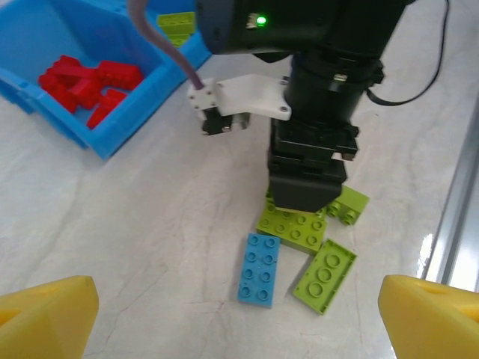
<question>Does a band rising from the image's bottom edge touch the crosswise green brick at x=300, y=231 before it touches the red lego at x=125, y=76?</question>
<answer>Yes</answer>
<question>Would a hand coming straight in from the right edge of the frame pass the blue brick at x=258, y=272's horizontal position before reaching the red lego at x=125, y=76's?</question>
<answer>Yes</answer>
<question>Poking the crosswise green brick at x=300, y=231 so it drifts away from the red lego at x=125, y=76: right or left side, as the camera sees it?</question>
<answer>Left</answer>
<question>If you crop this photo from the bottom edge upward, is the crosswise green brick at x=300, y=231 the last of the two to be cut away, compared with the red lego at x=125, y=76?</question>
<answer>No</answer>
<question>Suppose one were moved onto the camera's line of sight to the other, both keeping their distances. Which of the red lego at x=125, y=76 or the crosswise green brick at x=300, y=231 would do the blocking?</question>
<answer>The crosswise green brick</answer>
